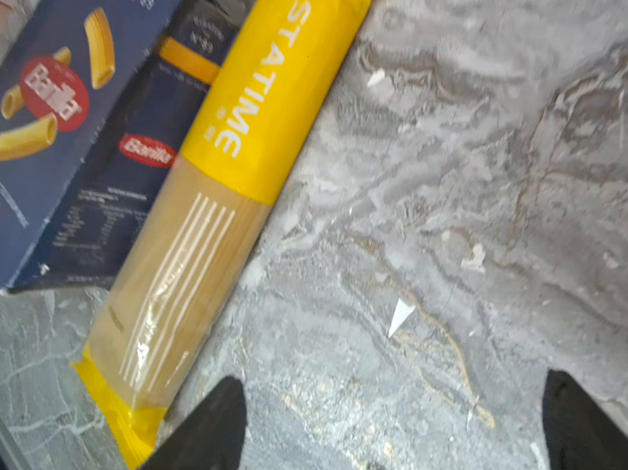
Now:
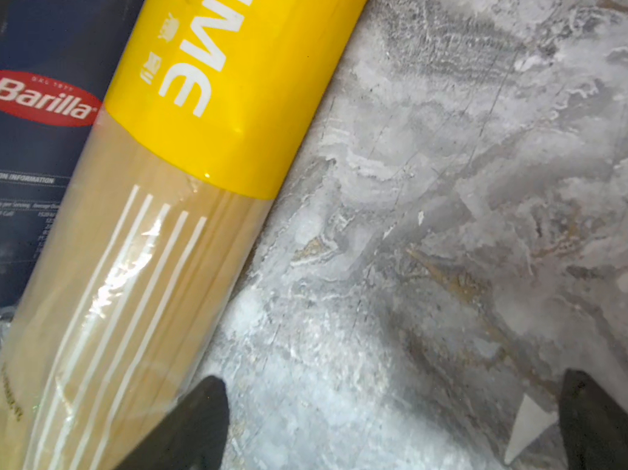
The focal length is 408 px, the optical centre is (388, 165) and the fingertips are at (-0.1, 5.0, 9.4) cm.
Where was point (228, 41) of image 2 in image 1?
[251, 119]
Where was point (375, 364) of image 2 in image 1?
[324, 293]
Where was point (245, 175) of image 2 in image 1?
[257, 189]
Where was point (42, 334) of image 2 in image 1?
[140, 279]
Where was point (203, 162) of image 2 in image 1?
[235, 181]
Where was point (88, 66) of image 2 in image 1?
[171, 133]
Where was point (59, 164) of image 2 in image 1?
[150, 188]
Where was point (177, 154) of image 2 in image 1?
[222, 177]
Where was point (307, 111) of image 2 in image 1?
[292, 155]
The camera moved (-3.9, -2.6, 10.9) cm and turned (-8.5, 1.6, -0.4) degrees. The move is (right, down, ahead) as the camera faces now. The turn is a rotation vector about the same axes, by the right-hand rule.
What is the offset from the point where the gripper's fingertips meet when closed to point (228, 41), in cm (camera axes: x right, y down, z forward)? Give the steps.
In image 1: (251, 119)
Lens distortion: small
Without the rotation = (251, 119) rotated by (8.5, -1.6, 0.4) degrees = (235, 54)
Shift in y = 54 − 41 = 13 px
Pixels from centre = 54 − 165 = -111 px
Depth = (focal length × move down − pixels from centre × move ahead) / shift = (408 × (-2.6) − (-111) × 10.9) / 13 = (-1060.8 − (-1209.9)) / 13 = 149.1 / 13 = 11.5 cm
Right of the camera ≈ -4.5 cm
Down from the camera ≈ -3.3 cm
Offset = (right, down, depth) − fingertips = (-4.5, -3.3, 11.5) − (-0.1, 5.0, 9.4) = (-4.4, -8.3, 2.1) cm
Between the fingers? no
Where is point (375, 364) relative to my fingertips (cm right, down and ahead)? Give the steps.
In image 1: (324, 293)
Lens distortion: small
Without the rotation = (324, 293) rotated by (8.5, -1.6, 0.4) degrees = (314, 229)
Shift in y = 229 − 364 = -135 px
Pixels from centre = 229 − 165 = 64 px
Depth = (focal length × move down − pixels from centre × move ahead) / shift = (408 × (-2.6) − 64 × 10.9) / (-135) = (-1060.8 − 697.6) / (-135) = -1758.4 / (-135) = 13.0 cm
Right of the camera ≈ -0.4 cm
Down from the camera ≈ 6.0 cm
Offset = (right, down, depth) − fingertips = (-0.4, 6.0, 13.0) − (-0.1, 5.0, 9.4) = (-0.3, 1.0, 3.6) cm
Between the fingers? no
